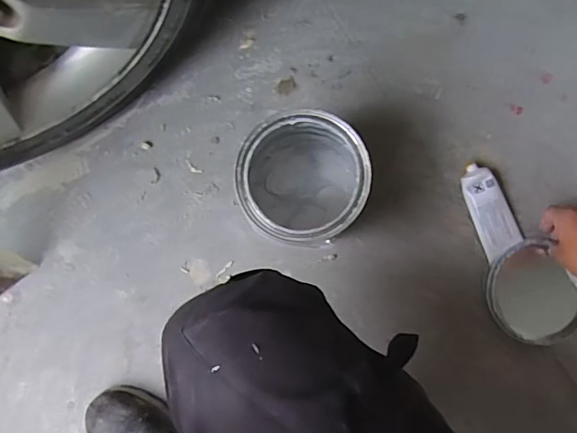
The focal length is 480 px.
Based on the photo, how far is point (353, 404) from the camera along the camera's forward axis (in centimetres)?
35.7

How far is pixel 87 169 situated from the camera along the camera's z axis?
2.322 feet

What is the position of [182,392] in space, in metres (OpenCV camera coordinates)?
(-0.092, 0.155, 0.422)

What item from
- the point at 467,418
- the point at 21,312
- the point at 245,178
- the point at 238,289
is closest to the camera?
the point at 238,289

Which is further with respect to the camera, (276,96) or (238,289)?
(276,96)

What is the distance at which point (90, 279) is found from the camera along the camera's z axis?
0.69 metres

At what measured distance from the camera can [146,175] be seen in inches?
27.43

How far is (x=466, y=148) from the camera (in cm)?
66.5

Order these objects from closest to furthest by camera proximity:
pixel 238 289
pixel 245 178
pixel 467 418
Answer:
1. pixel 238 289
2. pixel 245 178
3. pixel 467 418

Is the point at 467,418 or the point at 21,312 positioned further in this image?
the point at 21,312

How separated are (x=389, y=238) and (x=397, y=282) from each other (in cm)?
6.3

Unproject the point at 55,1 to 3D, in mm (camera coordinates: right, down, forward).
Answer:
(-227, -209, 472)

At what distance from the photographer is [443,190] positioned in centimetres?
65.8

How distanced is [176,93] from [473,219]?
46.2cm

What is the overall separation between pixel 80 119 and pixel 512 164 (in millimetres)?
598

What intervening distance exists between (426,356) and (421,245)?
15.2cm

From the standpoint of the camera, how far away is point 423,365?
25.36 inches

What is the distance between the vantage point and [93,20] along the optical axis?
1.654 ft

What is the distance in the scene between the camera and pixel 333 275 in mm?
663

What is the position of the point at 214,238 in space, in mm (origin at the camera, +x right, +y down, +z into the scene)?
(-105, 31, 684)

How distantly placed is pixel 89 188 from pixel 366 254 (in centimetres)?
41.3

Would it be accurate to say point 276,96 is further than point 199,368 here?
Yes

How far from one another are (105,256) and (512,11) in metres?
0.68
